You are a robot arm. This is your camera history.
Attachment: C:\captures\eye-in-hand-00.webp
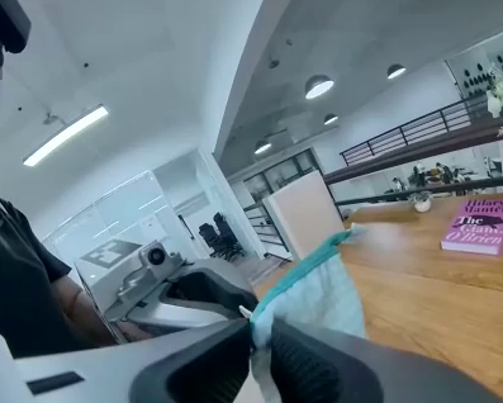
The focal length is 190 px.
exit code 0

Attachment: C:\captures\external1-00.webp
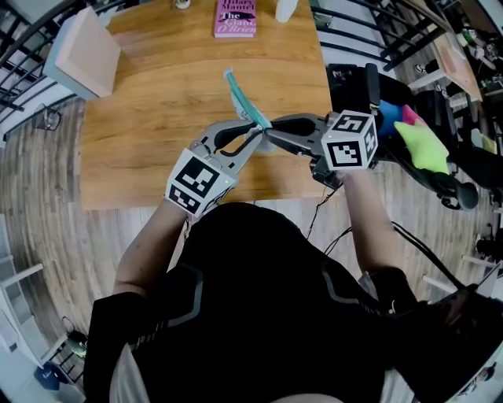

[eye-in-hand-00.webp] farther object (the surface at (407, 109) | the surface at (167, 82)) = The surface at (407, 109)
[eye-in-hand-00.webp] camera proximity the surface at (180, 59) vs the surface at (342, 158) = The surface at (180, 59)
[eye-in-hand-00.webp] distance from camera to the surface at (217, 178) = 3.30 m
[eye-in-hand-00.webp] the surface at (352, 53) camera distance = 3.70 m
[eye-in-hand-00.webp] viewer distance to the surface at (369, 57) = 3.91 m
